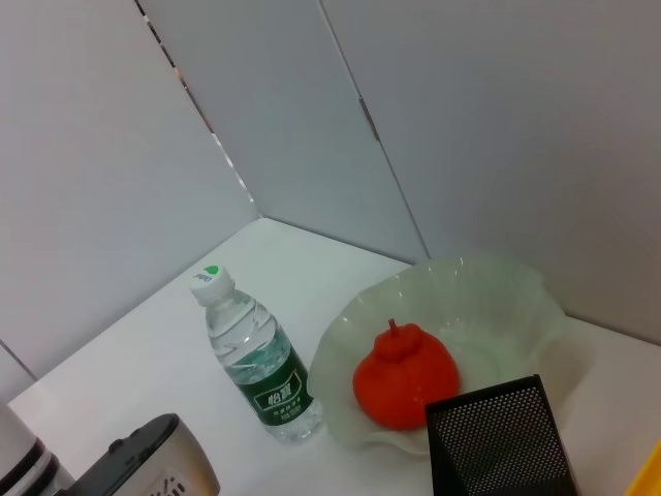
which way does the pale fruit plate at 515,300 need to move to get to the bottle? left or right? left
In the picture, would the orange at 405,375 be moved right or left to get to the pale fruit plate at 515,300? right
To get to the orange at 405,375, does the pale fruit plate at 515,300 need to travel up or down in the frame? down
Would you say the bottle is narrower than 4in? yes
